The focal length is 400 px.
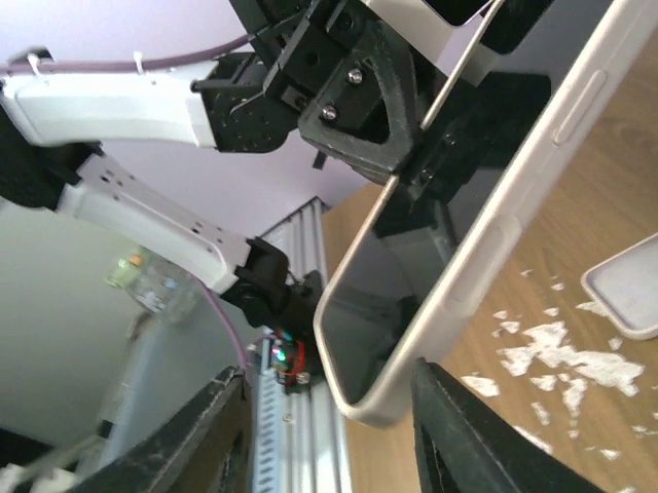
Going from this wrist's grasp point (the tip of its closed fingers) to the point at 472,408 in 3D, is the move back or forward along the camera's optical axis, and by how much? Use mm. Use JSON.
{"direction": "back", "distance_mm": 28}

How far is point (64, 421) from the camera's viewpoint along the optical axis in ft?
4.011

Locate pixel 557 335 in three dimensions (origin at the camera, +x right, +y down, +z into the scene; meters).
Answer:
(0.199, 0.076, 0.349)

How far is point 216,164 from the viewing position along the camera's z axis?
0.750 metres

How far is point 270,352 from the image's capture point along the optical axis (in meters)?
0.596

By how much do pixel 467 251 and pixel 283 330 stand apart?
45.0 centimetres

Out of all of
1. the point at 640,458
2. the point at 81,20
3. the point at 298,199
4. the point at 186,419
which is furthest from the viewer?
the point at 298,199

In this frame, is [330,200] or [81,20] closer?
[81,20]

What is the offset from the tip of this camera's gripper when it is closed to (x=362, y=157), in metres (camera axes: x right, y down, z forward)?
(0.013, -0.071, 0.076)

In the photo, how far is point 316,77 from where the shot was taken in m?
0.205

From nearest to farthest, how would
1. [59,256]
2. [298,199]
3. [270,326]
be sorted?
[270,326]
[298,199]
[59,256]

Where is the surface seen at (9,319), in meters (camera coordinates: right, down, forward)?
(-0.781, 0.175, 0.969)

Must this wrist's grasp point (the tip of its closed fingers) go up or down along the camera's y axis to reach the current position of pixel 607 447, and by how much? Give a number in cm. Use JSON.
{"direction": "down", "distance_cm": 10.8}

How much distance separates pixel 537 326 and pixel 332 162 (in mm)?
501

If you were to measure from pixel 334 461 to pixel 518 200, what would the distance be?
398 mm

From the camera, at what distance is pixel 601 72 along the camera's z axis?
87 millimetres

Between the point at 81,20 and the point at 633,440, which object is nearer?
the point at 633,440

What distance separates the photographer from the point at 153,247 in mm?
448

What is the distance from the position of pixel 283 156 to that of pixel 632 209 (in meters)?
0.547

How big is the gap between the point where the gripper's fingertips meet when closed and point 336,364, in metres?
0.028

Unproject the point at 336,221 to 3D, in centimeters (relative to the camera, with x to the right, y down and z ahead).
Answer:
(1.1, -4.7, 71.1)

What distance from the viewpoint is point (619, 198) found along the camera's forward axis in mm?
393

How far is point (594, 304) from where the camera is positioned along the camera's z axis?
0.346 meters

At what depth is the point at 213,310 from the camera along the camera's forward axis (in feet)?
2.563

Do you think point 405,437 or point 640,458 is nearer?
point 640,458

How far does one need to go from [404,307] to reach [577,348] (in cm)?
30.0

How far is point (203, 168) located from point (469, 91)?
0.679 m
